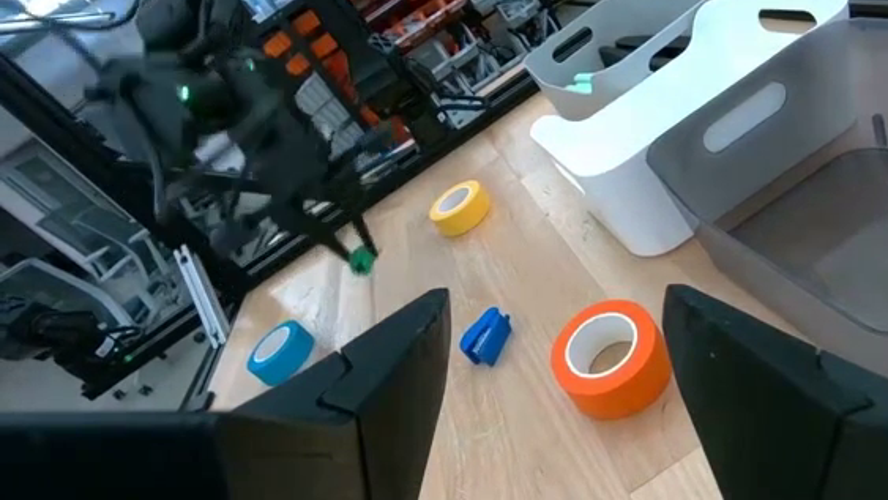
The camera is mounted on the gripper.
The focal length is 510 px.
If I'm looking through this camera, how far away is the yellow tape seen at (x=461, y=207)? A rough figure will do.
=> 20 in.
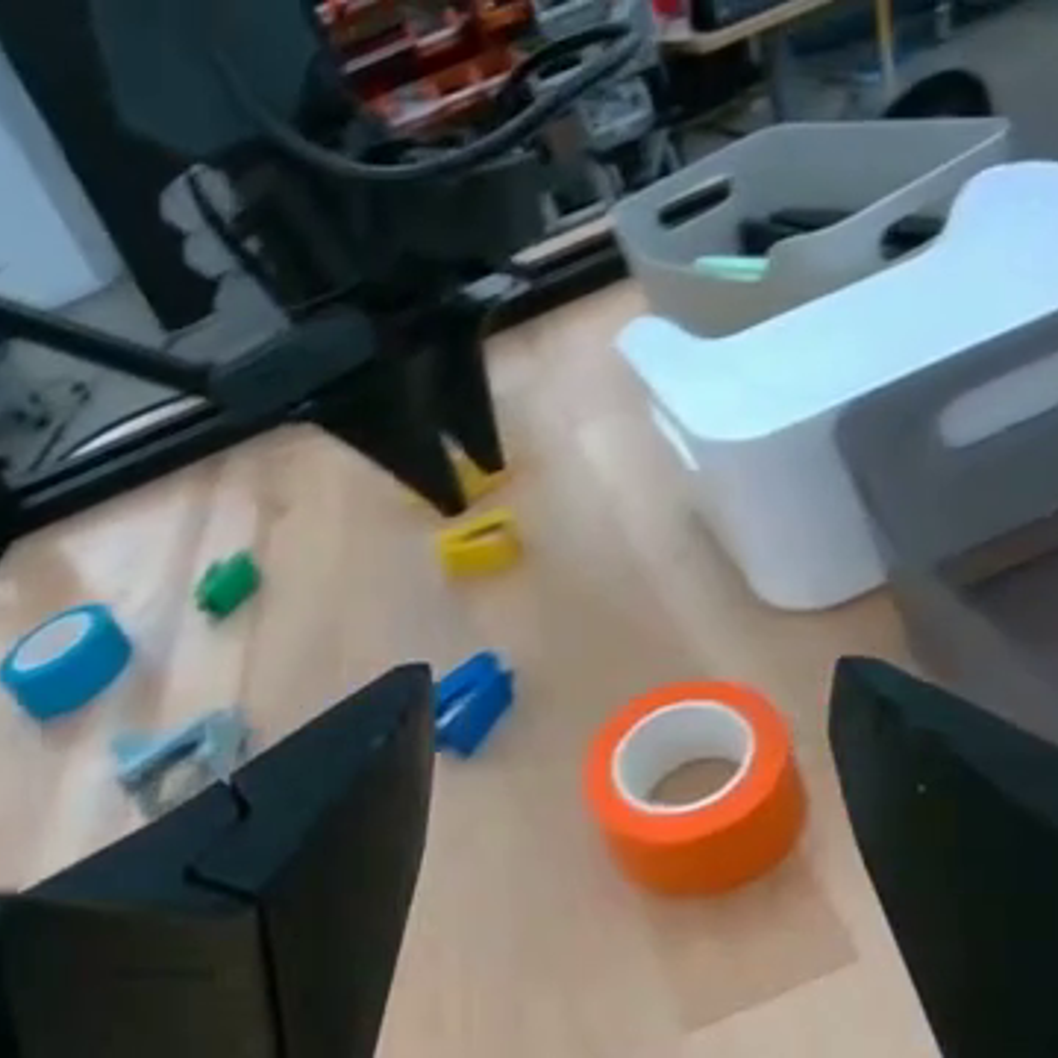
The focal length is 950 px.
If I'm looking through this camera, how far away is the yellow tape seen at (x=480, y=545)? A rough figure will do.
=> 17 in.
